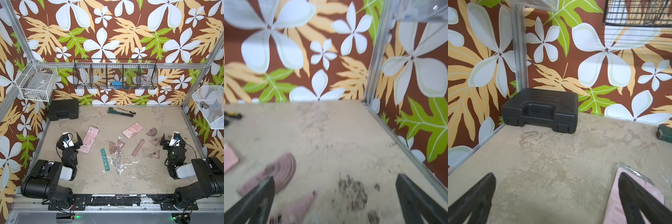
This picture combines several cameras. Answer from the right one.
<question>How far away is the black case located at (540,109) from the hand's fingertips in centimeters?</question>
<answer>30 cm</answer>
